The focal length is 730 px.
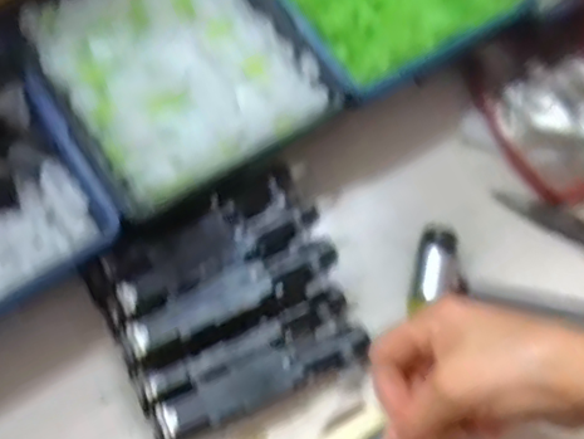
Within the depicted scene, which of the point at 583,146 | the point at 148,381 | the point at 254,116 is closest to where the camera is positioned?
the point at 148,381

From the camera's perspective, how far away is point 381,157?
47.2cm

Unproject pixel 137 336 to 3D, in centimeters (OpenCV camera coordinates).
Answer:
(-7.8, 5.9, 37.2)

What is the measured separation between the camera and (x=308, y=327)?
0.403m

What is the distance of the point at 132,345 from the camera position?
371mm

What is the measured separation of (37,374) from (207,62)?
0.201 m

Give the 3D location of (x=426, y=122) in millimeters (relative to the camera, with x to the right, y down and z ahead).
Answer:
(88, -63, 475)

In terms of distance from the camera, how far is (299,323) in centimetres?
40.4

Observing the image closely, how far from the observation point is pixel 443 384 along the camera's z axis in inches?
12.28

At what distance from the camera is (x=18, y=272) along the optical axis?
38.4 cm

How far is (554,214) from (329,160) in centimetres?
14.1

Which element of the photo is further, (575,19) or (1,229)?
(575,19)

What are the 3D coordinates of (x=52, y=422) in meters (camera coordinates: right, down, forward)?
(-0.128, 0.108, 0.393)

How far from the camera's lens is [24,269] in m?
0.384

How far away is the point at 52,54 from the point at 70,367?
7.08 inches

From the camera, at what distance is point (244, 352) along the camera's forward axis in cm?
38.3

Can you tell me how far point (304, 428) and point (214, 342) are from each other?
0.065m

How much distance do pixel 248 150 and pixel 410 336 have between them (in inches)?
5.54

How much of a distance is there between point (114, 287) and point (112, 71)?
129mm

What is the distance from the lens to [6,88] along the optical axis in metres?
0.406

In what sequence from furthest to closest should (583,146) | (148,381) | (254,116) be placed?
(583,146) → (254,116) → (148,381)

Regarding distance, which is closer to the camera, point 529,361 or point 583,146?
point 529,361

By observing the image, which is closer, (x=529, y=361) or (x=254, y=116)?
(x=529, y=361)
